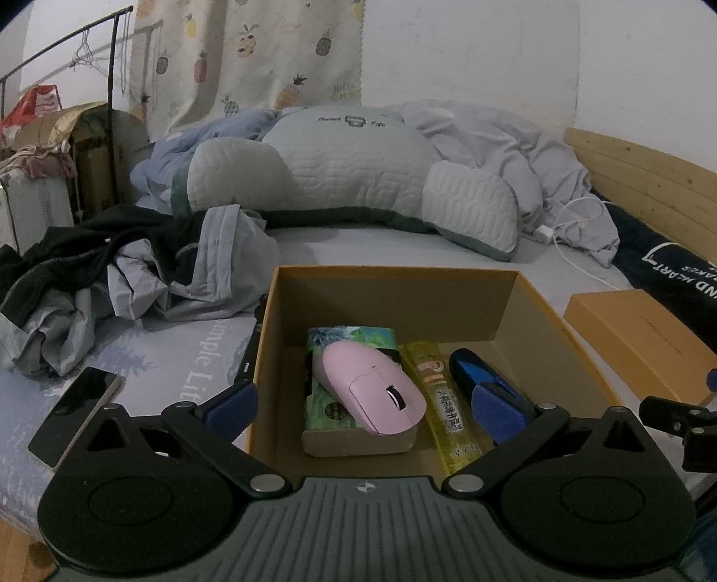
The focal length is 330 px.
Prompt: Depth reading at the point at (480,99)?
Options: 1177mm | 2135mm
Response: 1177mm

Prompt: Depth reading at the point at (601,361)?
Options: 192mm | 856mm | 406mm | 1807mm
Response: 406mm

Prompt: Depth reading at the point at (177,74)?
Options: 677mm | 1383mm | 968mm
Response: 968mm

Prompt: Depth reading at the point at (520,463)?
Options: 124mm | 61mm
Response: 61mm

